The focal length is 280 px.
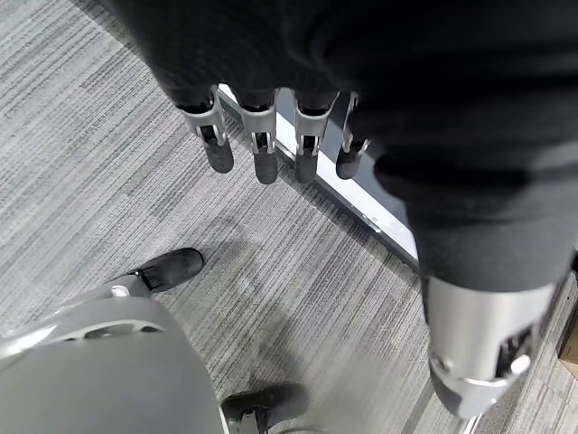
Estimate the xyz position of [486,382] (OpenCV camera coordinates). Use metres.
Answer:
(0.055, 0.043, 0.082)

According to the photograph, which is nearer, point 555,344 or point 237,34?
point 237,34

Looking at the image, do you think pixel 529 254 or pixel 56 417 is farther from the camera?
pixel 56 417

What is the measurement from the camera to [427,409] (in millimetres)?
625

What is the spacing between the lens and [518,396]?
25.90 inches

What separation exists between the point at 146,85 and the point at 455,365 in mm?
658

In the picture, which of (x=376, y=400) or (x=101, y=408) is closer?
(x=101, y=408)

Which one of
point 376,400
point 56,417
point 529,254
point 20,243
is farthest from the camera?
point 376,400

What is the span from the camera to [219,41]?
0.062m

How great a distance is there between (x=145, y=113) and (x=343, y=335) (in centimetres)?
59.4

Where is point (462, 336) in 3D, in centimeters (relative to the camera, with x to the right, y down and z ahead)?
(4.6, 2.9, 7.8)

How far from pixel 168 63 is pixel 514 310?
10.4 cm

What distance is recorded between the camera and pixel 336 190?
49.6 centimetres

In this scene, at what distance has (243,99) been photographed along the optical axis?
13.5 cm

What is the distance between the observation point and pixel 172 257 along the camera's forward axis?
0.519 metres

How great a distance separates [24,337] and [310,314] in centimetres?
46.1

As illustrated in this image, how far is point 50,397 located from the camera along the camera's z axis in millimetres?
122

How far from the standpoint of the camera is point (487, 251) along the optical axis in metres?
0.062

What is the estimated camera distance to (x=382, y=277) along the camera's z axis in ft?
2.023

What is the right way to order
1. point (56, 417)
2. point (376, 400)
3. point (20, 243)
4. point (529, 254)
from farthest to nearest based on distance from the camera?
point (376, 400) → point (20, 243) → point (56, 417) → point (529, 254)

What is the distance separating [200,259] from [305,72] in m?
0.512

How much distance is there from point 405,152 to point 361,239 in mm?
565

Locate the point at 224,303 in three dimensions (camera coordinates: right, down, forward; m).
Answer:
(-0.139, 0.138, 0.554)
